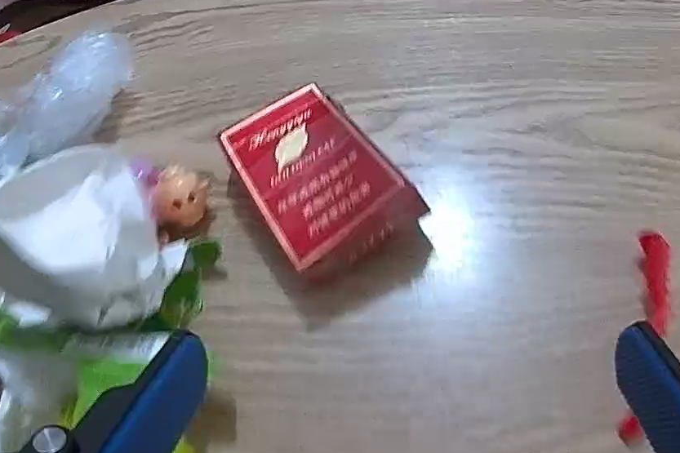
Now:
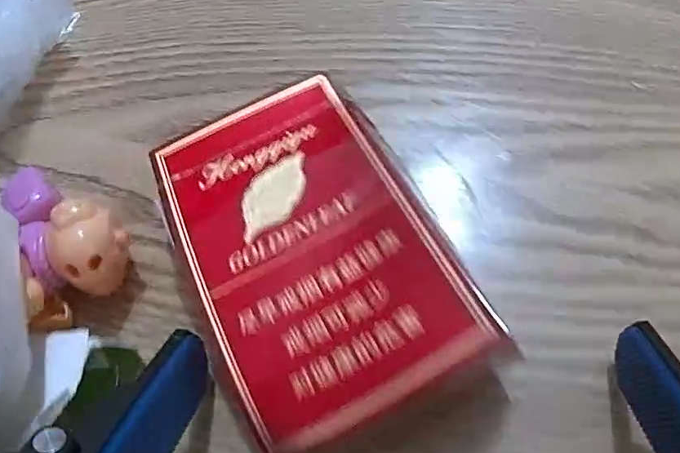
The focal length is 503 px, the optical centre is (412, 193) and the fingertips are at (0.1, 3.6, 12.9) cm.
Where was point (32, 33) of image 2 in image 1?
[109, 79]
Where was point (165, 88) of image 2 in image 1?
[214, 108]
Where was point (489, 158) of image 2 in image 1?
[443, 123]
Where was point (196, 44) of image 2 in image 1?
[231, 79]
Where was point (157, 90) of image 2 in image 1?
[209, 110]
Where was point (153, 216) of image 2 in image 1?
[217, 180]
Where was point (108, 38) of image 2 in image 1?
[163, 81]
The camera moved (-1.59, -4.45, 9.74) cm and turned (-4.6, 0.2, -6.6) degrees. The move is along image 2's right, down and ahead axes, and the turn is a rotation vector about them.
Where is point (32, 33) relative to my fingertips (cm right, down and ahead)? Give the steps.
Same point in image 1: (109, 79)
Lens distortion: too large to triangulate
Estimated depth ≈ 15.4 cm
Right of the camera ≈ -15.5 cm
Down from the camera ≈ -6.5 cm
From the fingertips = (right, down, depth) − fingertips = (-15.5, -6.5, 15.4) − (0.1, 3.6, 12.9) = (-15.6, -10.1, 2.5) cm
If I closed now, would that point be between the fingertips? no
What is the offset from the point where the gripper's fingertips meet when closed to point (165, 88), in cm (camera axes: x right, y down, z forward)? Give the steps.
Same point in image 1: (214, 108)
Lens distortion: too large to triangulate
Estimated depth ≈ 17.1 cm
Right of the camera ≈ -9.3 cm
Down from the camera ≈ -4.0 cm
From the fingertips = (right, down, depth) − fingertips = (-9.3, -4.0, 17.1) − (0.1, 3.6, 12.9) = (-9.4, -7.6, 4.2) cm
If I closed now, would that point be between the fingertips? no
